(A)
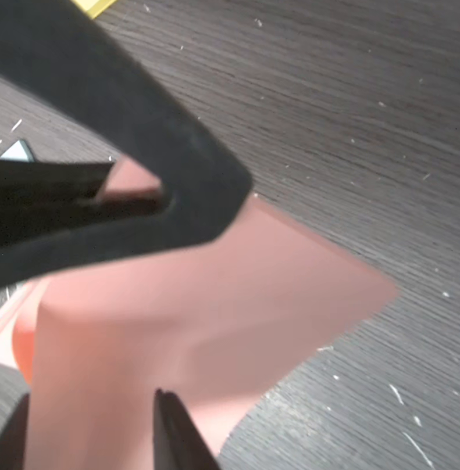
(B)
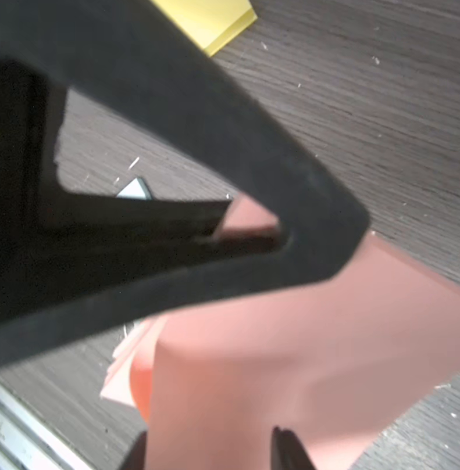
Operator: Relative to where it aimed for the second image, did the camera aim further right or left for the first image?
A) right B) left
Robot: A) right
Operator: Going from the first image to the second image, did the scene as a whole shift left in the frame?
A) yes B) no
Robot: B) no
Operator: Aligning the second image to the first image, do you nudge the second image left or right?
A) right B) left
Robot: B) left
